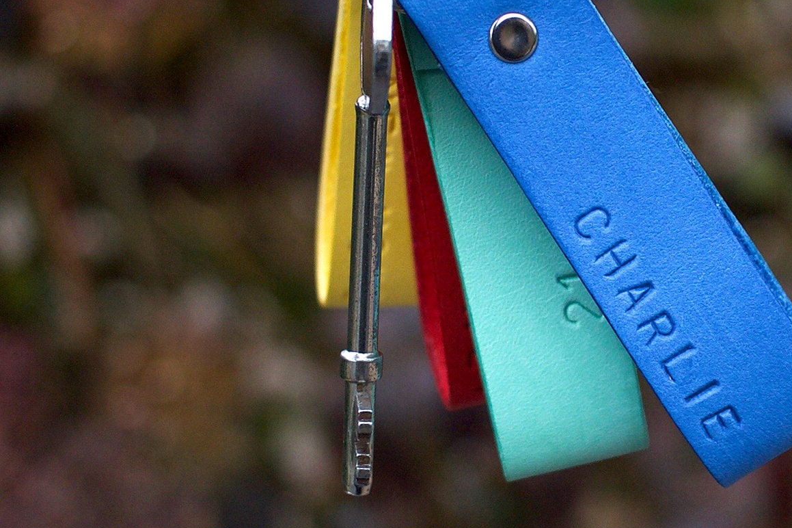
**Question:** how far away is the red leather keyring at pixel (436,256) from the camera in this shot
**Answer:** 0.236 m

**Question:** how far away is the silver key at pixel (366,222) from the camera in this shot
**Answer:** 0.216 m

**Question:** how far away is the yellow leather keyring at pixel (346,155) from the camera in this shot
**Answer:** 0.247 m

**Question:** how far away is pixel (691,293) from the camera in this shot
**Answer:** 0.215 m

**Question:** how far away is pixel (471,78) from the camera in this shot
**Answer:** 0.212 m

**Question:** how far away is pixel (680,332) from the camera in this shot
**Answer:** 0.214 m

